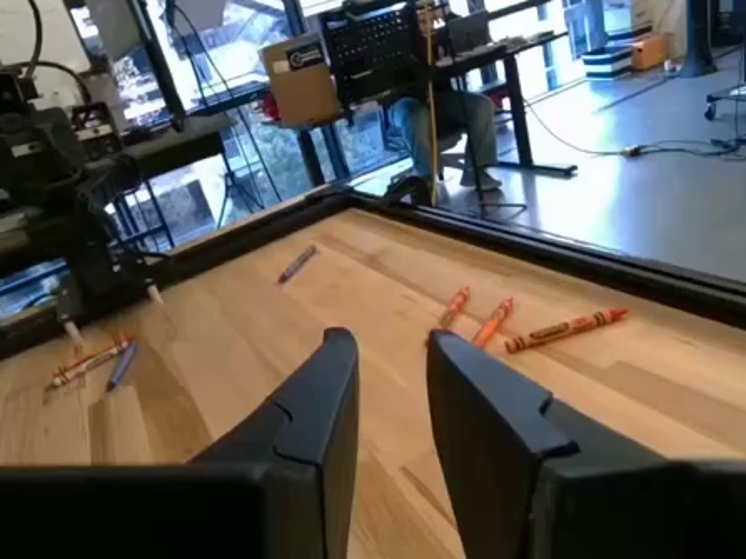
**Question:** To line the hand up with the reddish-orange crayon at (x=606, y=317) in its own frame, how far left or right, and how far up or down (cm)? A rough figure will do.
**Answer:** right by 18, down by 12

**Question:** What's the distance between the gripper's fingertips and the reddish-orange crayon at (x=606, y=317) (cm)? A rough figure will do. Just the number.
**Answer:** 34

